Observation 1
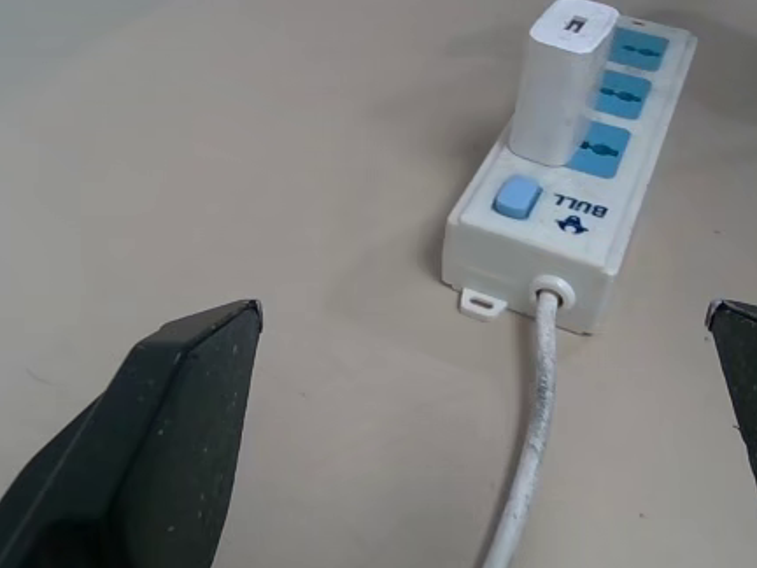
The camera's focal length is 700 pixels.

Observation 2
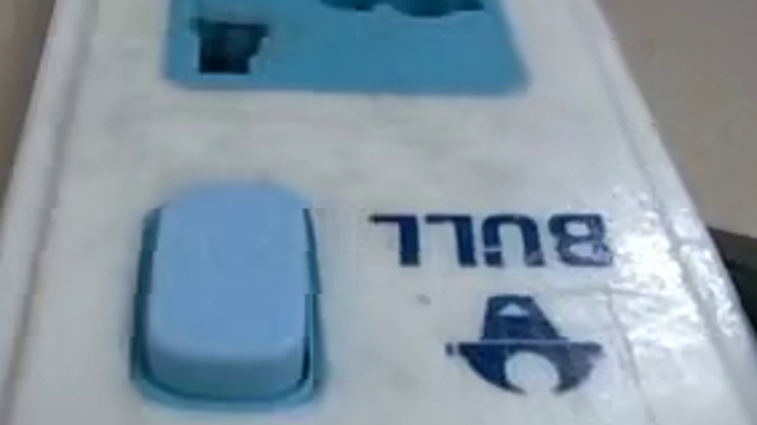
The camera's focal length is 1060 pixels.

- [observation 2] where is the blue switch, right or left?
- left
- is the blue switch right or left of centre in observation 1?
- right
